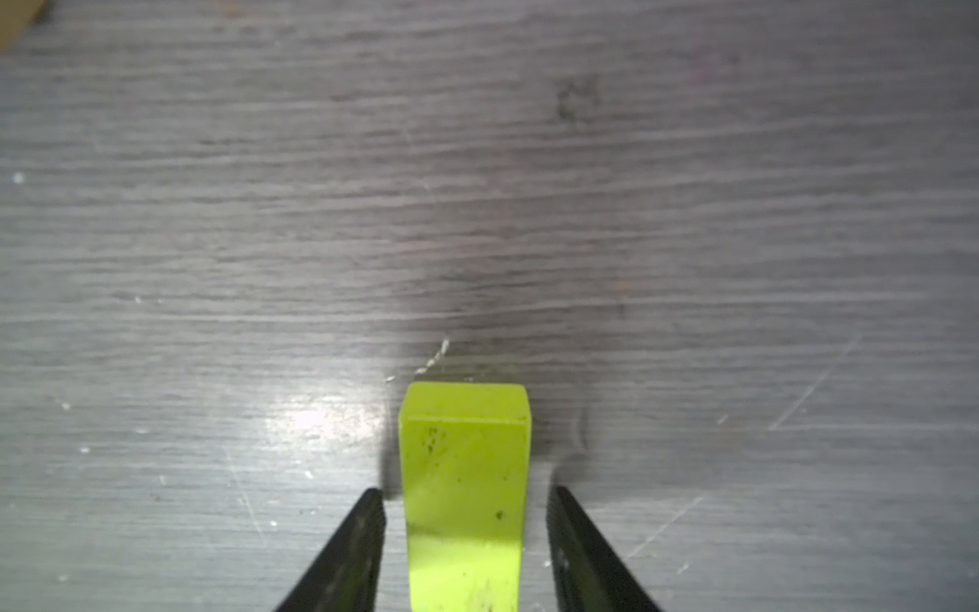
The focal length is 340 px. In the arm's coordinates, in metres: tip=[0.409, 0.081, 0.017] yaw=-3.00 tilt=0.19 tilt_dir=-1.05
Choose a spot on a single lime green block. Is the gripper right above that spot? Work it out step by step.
Single lime green block: pixel (463, 455)
Where the gripper would land: (475, 503)
Error right in the picture ≈ -0.001 m
Error up in the picture ≈ 0.027 m
Picture right, in the arm's axes = (cos(yaw), sin(yaw)) = (cos(-3.00), sin(-3.00)) = (-0.990, -0.141)
Picture up, in the arm's axes = (-sin(yaw), cos(yaw)) = (0.141, -0.990)
Move = error right × picture right + error up × picture up = -0.001 × (-0.990, -0.141) + 0.027 × (0.141, -0.990) = (0.005, -0.027) m
Goal = tip + move = (0.409, 0.081) + (0.005, -0.027) = (0.414, 0.054) m
Length of the move = √(0.005² + (-0.027)²) = 0.027 m
Lined up (within 0.02 m)? 0.027 ≥ 0.02, so no
